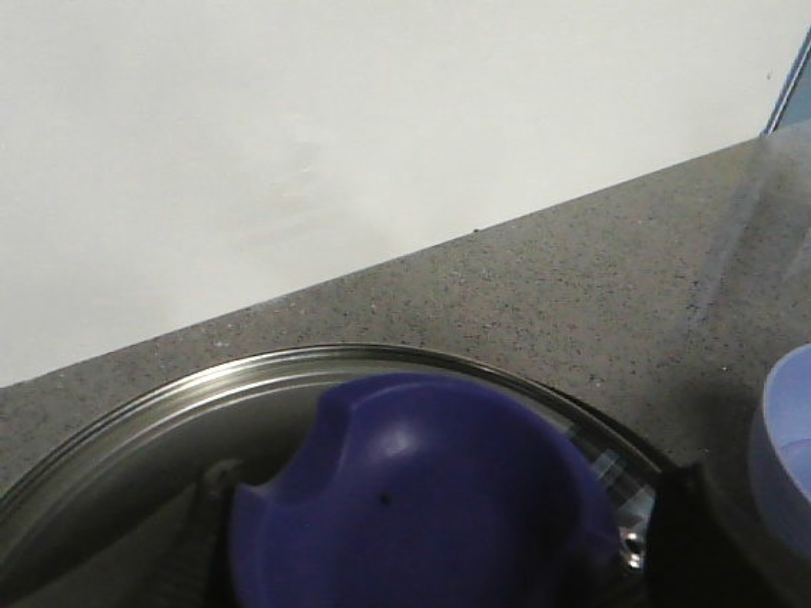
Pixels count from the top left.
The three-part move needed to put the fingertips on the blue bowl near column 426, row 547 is 0.5 cm left, 0.3 cm down and 0.4 cm back.
